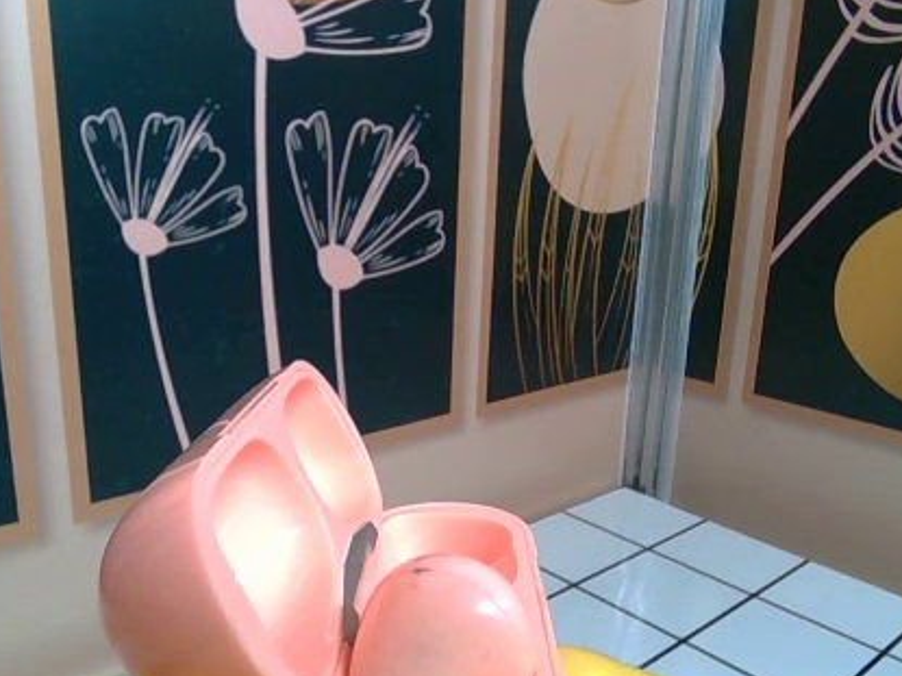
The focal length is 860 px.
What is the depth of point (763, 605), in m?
0.662
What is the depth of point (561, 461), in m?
0.857
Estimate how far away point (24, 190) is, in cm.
47.5
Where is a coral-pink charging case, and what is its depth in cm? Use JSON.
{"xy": [177, 594], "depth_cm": 5.9}
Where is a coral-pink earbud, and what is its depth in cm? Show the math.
Pixel: (442, 668)
Edges: (351, 662), (533, 662)
Apparent size = 533 − 351 = 182 px
True size ≈ 1.5 cm
Depth = focal length × true size / apparent size = 860 × 1.5 / 182 = 7.1 cm
